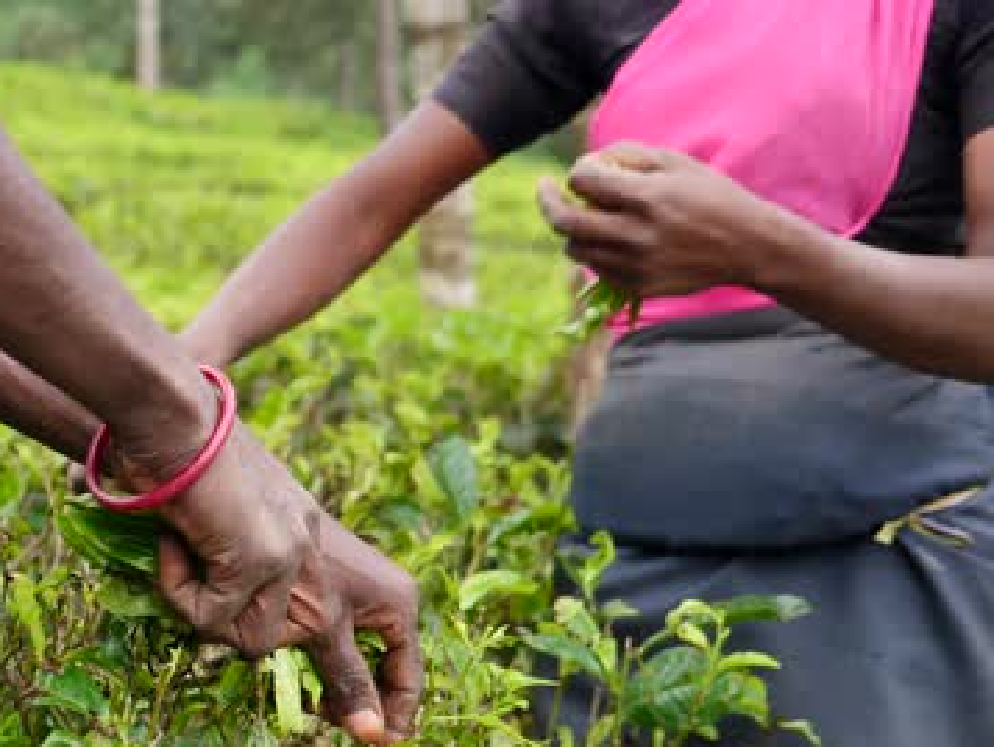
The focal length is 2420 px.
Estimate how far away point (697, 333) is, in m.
1.431
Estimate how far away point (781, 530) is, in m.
1.386
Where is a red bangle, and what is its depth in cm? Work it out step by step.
Position in the image: (179, 478)
Endpoints: (98, 503), (235, 408)
Size in pixels = √((235 − 98)² + (503 − 408)²) = 167 px
True size ≈ 6.9 cm
Distance from the camera = focal length × true size ÷ size in pixels = 2420 × 6.9 ÷ 167 = 100.0 cm
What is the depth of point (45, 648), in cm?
120.1
